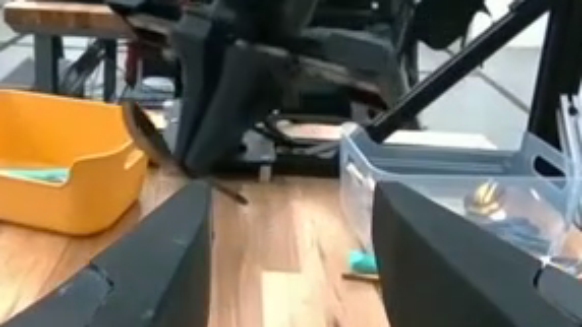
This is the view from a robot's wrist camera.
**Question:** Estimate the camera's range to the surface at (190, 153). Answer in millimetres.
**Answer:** Maybe 370 millimetres.

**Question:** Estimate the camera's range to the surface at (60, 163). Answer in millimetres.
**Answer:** Maybe 681 millimetres.

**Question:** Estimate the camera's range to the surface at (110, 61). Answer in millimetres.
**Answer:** Maybe 2598 millimetres.

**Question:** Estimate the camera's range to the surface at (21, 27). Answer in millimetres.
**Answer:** Maybe 1682 millimetres.

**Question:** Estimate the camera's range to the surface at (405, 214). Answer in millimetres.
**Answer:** Maybe 94 millimetres.

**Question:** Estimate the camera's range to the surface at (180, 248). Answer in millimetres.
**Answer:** Maybe 79 millimetres.

